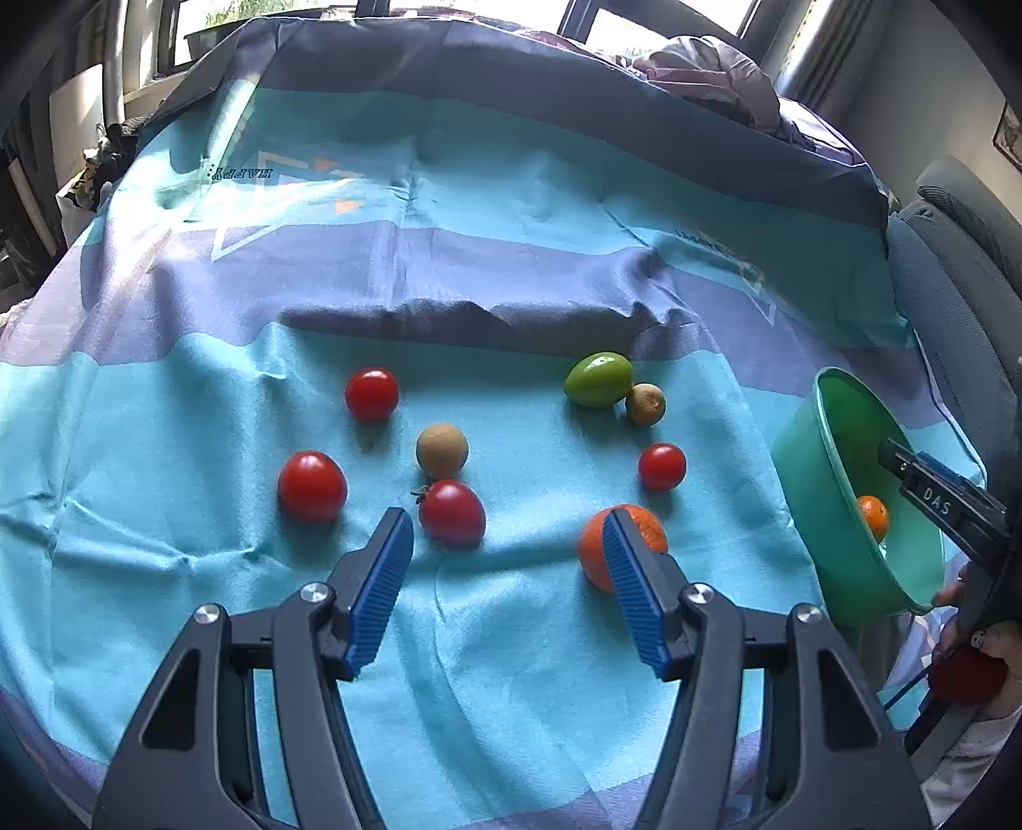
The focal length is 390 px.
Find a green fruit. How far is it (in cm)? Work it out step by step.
Pixel: (601, 378)
Endpoints: (598, 353), (598, 407)
Size in pixels = 407 - 353 = 54 px
Physical size ≈ 3.2 cm
Distance from the camera = focal length * physical size / size in pixels = 390 * 3.2 / 54 = 23.1 cm
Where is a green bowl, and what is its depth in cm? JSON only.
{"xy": [824, 453], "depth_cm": 16.9}
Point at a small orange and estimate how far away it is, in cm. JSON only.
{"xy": [591, 543], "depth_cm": 16.5}
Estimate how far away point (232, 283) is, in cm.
22.2
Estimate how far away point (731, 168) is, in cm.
46.6
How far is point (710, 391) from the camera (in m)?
0.245
